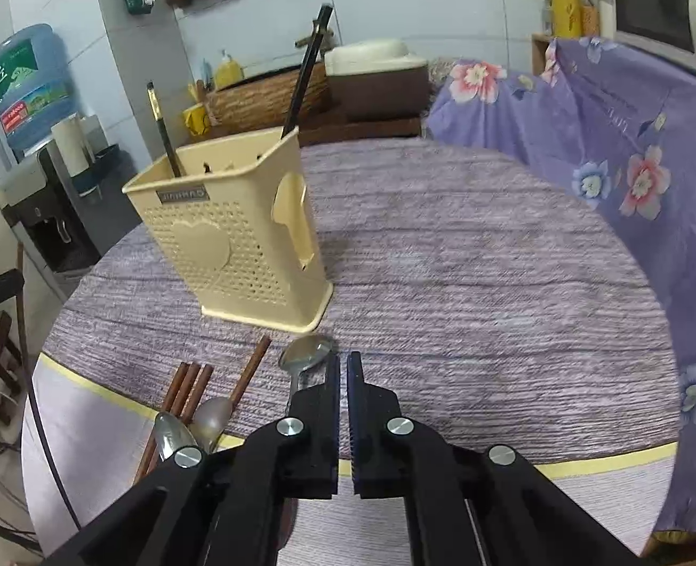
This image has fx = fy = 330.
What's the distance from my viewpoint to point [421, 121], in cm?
67.8 centimeters.
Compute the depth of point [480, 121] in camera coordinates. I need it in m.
0.615 meters.
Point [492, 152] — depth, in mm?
453 millimeters.
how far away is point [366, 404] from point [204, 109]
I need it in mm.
1208 millimeters.
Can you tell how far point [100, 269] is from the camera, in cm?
43.2 centimeters.
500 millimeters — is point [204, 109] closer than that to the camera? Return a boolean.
False
